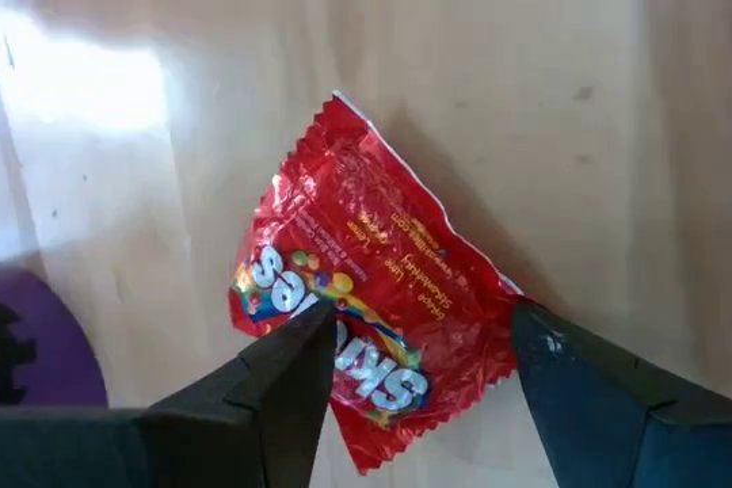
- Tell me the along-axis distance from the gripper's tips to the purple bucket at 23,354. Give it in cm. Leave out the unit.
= 4.3
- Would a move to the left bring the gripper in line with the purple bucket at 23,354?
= Yes.
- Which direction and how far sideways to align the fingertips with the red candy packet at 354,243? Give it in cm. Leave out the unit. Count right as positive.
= -1.8
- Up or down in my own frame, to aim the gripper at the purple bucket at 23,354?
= down
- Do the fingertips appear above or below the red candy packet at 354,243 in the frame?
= Below.
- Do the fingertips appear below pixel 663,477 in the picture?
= No.
